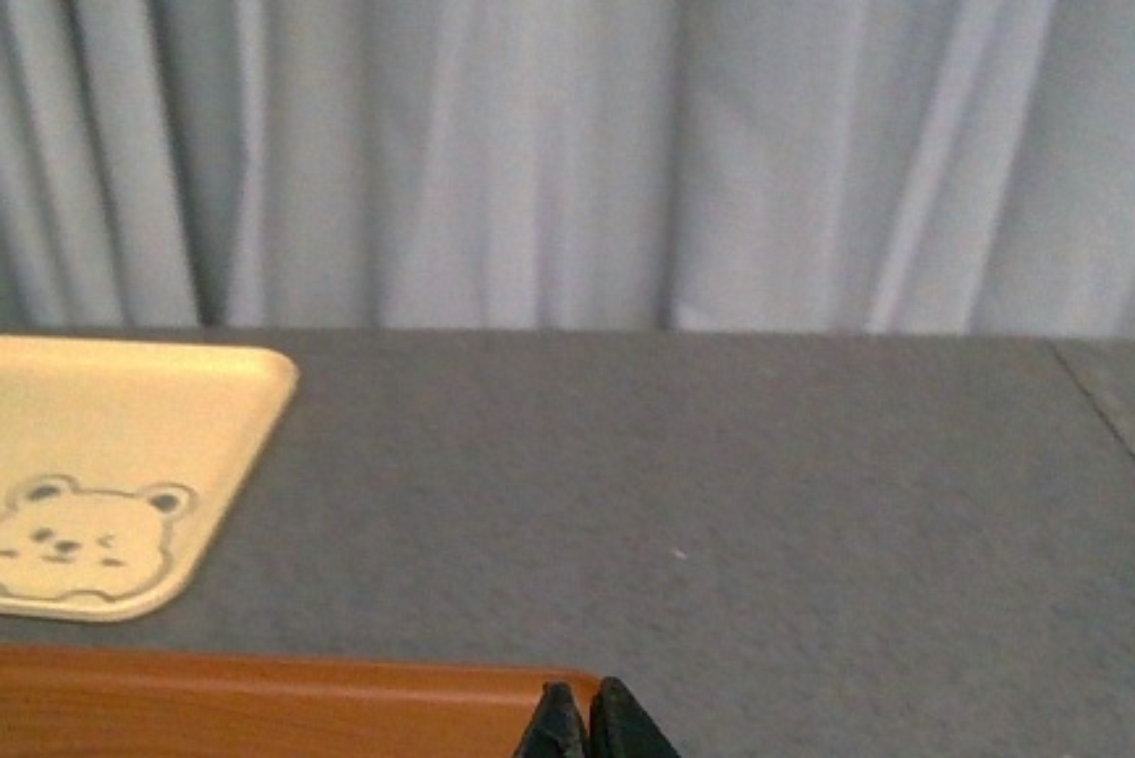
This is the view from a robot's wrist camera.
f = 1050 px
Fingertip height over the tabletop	228 millimeters
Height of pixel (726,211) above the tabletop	84 millimeters
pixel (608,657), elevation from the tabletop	0 millimeters
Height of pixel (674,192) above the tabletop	89 millimeters
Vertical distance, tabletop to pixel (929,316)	20 millimeters
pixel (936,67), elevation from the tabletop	168 millimeters
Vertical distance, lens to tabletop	304 millimeters
